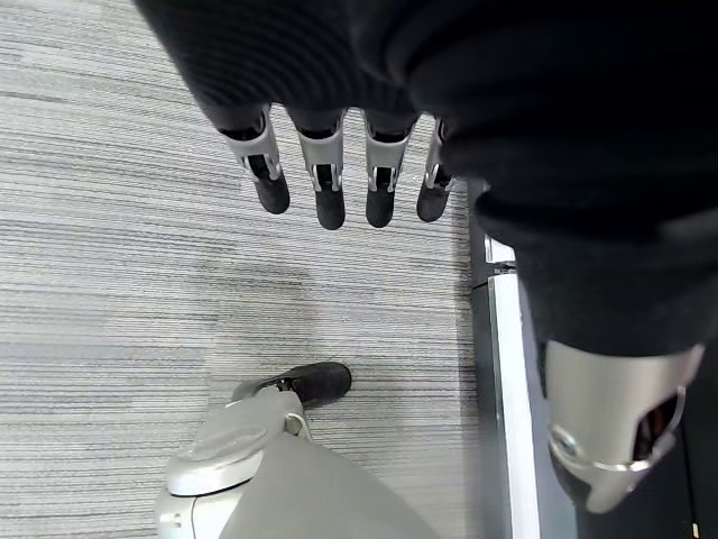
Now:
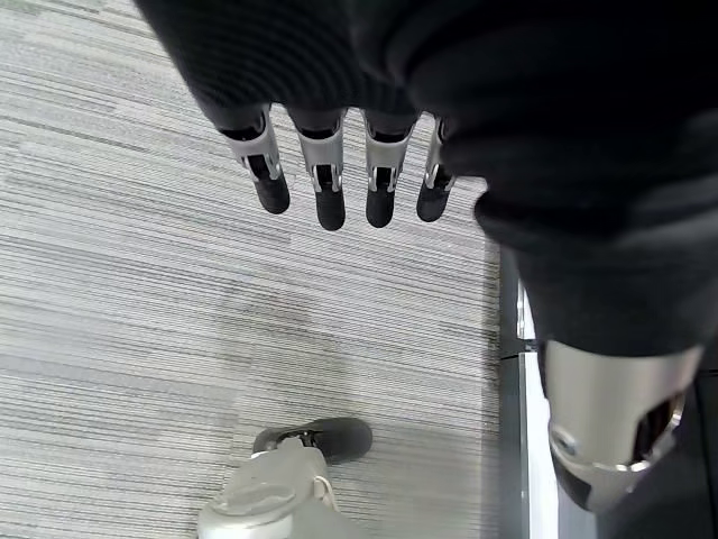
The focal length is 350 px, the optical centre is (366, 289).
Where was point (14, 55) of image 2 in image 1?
out of view
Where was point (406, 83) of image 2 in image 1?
on the gripper
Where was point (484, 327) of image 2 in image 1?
[454, 259]
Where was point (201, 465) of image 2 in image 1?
[181, 425]
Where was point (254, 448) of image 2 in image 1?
[233, 402]
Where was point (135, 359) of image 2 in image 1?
[91, 329]
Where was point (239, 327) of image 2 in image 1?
[198, 284]
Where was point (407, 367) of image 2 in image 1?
[381, 307]
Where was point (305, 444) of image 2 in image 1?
[282, 389]
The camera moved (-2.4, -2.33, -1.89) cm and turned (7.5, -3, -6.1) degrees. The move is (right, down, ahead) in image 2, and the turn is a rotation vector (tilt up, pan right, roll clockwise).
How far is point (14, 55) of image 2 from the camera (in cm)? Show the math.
Match in image 1: out of view, so can't triangulate
Depth by eye ≈ 58.7 cm
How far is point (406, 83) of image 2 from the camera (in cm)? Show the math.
Match in image 1: it moves with the camera, so can't triangulate
Depth by eye ≈ 5.9 cm
